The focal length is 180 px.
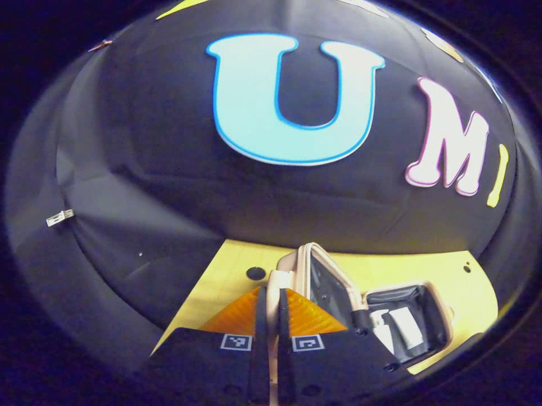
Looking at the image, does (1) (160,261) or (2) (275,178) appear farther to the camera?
(1) (160,261)

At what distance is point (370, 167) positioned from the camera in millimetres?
290

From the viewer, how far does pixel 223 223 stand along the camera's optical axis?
18.65 inches

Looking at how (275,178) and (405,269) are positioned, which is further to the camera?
(405,269)

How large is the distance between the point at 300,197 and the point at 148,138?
350mm

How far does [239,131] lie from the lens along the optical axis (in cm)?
26.9

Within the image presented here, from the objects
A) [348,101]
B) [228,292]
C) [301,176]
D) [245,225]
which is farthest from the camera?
[245,225]

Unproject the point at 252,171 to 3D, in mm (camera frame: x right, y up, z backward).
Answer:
(-34, 67, -329)

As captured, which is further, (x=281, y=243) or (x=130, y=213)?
(x=281, y=243)

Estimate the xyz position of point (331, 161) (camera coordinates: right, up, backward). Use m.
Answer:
(0.103, 0.080, -0.287)

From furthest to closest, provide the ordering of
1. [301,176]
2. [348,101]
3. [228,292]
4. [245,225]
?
[245,225]
[228,292]
[301,176]
[348,101]

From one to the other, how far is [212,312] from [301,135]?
451 mm

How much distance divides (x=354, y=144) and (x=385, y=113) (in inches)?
3.57

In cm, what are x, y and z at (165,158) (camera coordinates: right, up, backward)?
(-22.1, 10.6, -32.1)

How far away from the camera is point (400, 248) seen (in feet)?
1.54

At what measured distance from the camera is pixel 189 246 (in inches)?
20.15

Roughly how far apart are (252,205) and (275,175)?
4.34 inches

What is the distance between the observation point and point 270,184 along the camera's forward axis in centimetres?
34.8

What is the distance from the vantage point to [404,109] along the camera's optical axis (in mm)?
208

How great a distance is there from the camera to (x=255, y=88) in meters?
0.22

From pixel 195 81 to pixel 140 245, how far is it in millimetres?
490

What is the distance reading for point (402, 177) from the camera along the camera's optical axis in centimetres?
29.3

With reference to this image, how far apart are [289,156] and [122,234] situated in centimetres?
48.7
